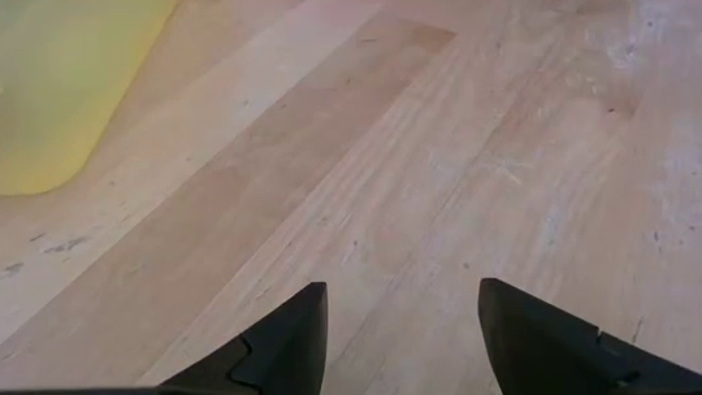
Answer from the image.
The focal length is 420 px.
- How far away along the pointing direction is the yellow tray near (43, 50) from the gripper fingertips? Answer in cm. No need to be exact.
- 7 cm
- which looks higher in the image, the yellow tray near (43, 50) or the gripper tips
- The yellow tray near (43, 50)
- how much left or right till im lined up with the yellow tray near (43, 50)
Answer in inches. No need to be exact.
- Left by 5 in
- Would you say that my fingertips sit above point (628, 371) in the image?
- Yes
